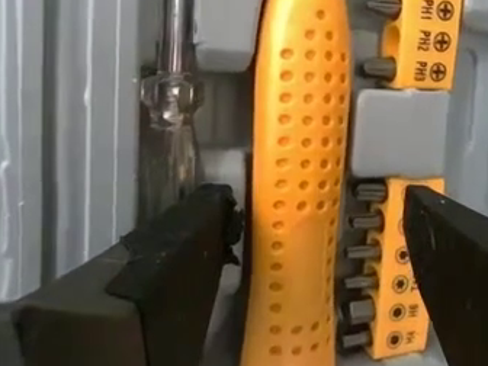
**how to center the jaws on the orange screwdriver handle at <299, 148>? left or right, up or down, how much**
left 0.5 cm, then up 1.6 cm

